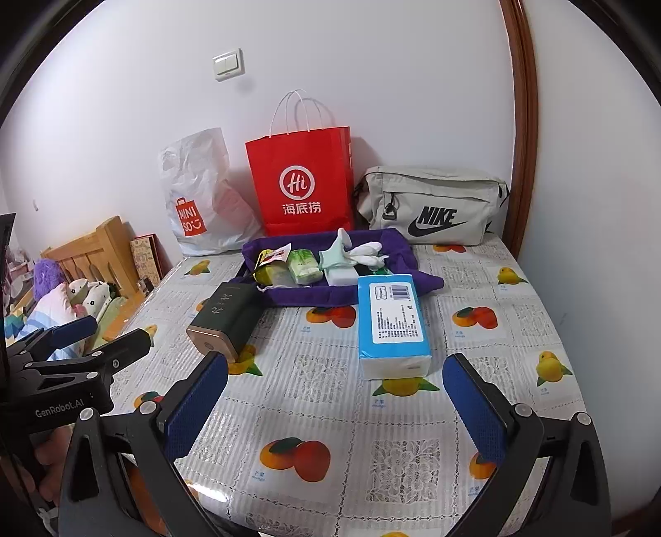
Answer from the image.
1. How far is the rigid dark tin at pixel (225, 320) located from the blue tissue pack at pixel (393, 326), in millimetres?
237 mm
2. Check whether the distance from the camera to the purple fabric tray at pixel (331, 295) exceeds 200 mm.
yes
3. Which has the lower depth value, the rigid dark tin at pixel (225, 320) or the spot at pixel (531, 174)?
the rigid dark tin at pixel (225, 320)
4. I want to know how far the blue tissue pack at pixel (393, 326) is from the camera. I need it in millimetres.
318 mm
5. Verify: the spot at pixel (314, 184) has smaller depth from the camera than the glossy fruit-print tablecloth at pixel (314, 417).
no
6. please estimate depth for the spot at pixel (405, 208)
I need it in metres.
0.54 m
